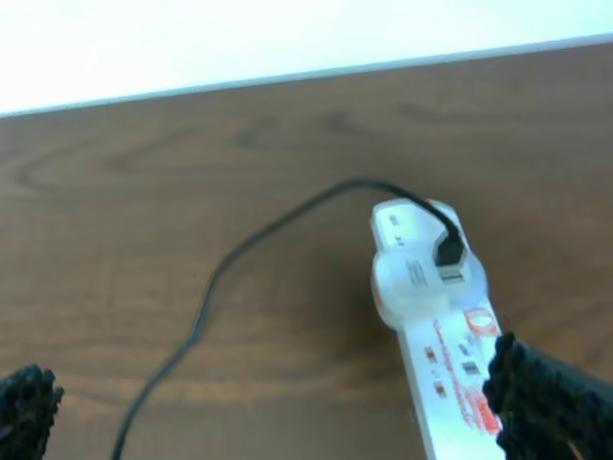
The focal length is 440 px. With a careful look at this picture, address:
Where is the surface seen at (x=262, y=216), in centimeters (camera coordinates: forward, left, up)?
(39.7, 4.1, 1.2)

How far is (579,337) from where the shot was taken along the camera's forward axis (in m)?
0.333

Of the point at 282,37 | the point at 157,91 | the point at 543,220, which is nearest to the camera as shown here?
the point at 543,220

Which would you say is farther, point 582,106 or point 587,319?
point 582,106

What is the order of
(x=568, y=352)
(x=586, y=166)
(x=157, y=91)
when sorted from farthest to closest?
(x=157, y=91), (x=586, y=166), (x=568, y=352)

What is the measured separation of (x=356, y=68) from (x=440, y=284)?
0.305m

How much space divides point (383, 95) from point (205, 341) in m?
0.316

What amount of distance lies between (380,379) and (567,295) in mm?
157

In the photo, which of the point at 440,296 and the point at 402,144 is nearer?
the point at 440,296

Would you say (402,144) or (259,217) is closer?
(259,217)

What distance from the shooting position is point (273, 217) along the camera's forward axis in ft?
1.297

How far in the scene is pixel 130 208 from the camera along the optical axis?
40.6cm

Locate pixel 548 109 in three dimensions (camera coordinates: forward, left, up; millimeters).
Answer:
(462, -236, 119)

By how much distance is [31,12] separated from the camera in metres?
0.400

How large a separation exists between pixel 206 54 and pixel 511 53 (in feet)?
1.102

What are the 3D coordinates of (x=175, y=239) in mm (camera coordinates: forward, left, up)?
(384, 118, -9)

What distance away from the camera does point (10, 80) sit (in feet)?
1.495

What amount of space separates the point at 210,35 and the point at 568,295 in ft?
1.306

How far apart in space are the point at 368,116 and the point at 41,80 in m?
0.364

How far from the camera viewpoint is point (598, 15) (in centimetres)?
48.9

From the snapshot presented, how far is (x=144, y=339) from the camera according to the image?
33.3cm

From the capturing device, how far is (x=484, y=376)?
293 mm

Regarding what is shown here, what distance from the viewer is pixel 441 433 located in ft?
0.900
